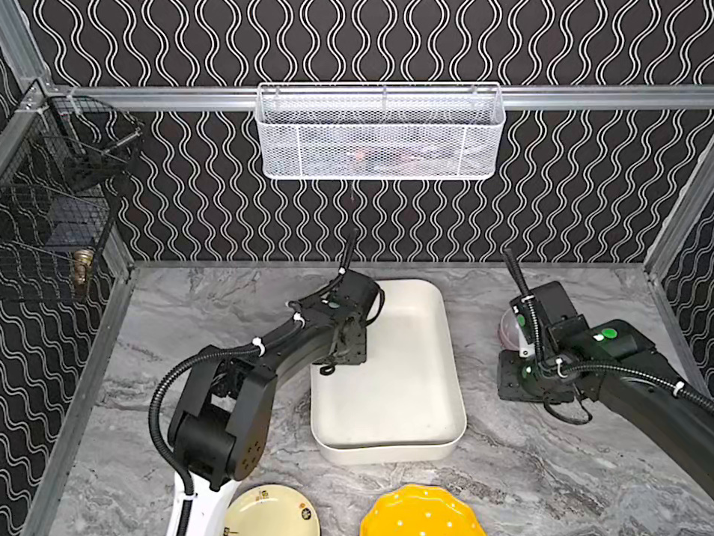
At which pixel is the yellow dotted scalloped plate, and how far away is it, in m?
(428, 532), 0.859 m
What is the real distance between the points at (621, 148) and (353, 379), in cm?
66.4
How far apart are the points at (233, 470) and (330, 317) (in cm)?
25.3
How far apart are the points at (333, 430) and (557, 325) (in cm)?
47.2
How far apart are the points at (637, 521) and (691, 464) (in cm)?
37.8
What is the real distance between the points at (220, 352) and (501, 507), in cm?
54.1
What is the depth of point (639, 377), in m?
0.54
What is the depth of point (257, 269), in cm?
121.5
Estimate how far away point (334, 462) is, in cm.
92.6
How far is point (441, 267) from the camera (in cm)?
126.6
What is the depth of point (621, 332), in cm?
59.2
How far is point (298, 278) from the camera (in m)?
1.21
